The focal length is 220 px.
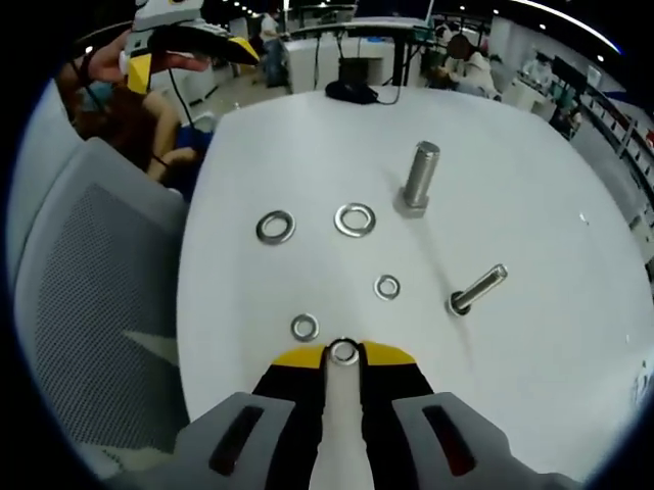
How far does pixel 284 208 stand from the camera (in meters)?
0.20

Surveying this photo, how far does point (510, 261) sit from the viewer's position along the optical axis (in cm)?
15.5

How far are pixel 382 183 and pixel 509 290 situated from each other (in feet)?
0.53

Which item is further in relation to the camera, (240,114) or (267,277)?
(240,114)

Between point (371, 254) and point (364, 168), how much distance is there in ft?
0.35

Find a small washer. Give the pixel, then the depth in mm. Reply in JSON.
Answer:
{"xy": [342, 352], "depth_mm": 129}

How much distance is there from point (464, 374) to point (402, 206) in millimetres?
153

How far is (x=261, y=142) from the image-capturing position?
0.27 m

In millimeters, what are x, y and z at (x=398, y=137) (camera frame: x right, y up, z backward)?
(87, 152, -260)

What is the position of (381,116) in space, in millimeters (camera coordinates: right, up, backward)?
(76, 212, -299)

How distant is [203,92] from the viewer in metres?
2.83

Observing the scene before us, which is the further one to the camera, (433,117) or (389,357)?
(433,117)

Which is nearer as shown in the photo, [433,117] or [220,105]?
[433,117]

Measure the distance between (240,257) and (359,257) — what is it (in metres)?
0.10

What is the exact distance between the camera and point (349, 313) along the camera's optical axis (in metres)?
0.14

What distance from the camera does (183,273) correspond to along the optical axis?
0.17 metres

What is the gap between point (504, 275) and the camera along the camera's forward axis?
0.290ft

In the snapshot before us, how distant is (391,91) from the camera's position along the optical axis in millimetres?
378
